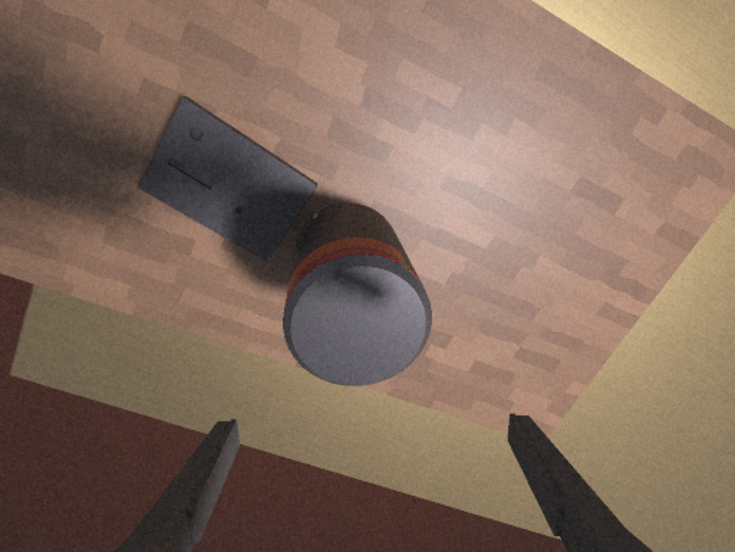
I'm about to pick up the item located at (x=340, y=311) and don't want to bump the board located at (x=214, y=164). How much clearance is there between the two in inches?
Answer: 0.3
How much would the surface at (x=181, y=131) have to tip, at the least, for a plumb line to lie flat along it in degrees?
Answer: 89
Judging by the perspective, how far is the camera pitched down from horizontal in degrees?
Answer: 66
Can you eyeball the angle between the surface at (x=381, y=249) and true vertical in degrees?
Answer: 0
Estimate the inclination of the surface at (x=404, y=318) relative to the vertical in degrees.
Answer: 90
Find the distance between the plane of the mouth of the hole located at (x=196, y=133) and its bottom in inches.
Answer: 0.2
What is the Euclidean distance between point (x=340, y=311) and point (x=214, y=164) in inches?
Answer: 5.4
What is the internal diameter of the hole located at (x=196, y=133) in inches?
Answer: 0.3
